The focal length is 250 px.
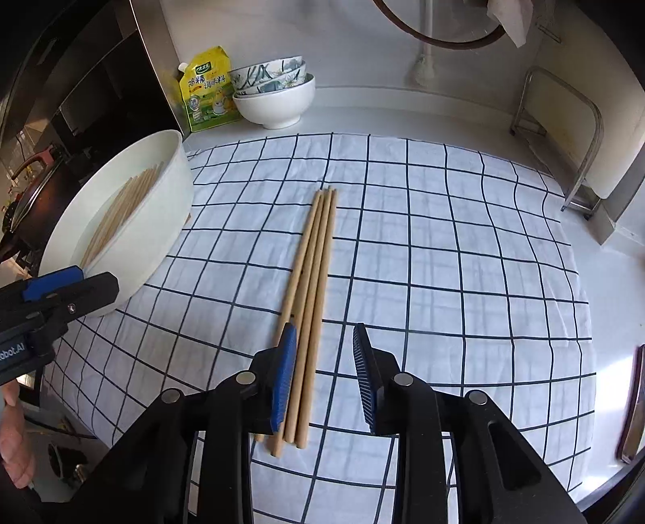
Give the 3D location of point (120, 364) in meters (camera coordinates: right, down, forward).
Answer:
(-0.206, 0.091, 0.175)

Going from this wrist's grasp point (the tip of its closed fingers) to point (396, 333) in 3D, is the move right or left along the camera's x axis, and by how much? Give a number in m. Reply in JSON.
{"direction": "right", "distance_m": 0.052}

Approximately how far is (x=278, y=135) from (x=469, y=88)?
35.4cm

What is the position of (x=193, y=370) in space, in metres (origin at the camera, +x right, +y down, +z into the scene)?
(-0.106, 0.078, 0.171)

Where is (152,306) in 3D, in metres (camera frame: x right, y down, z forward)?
(-0.173, 0.032, 0.206)

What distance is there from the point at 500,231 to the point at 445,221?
0.07 m

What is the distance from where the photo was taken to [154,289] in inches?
8.50

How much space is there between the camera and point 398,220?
0.23 meters

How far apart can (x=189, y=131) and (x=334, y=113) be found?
0.31 metres

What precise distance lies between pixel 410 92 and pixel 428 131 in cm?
9.7

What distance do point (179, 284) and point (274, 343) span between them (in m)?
0.12

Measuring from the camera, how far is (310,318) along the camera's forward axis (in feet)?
0.60

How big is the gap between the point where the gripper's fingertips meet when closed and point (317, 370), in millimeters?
48

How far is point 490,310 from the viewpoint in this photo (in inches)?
6.69

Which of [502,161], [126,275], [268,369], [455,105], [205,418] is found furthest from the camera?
[455,105]

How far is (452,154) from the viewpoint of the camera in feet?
0.77

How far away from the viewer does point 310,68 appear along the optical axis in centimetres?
32.8

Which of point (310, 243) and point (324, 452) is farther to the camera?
point (310, 243)

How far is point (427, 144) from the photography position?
0.24 m

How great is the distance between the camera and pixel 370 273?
0.20 meters

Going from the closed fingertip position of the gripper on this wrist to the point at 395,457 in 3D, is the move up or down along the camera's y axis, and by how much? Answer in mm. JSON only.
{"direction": "down", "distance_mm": 86}

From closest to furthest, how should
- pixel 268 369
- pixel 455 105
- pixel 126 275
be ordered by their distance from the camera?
1. pixel 268 369
2. pixel 126 275
3. pixel 455 105

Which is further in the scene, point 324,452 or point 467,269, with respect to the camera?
point 467,269

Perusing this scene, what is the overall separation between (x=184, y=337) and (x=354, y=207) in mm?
200

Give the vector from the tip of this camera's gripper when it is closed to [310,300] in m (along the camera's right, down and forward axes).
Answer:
(-0.012, -0.017, 0.060)

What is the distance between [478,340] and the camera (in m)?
0.16
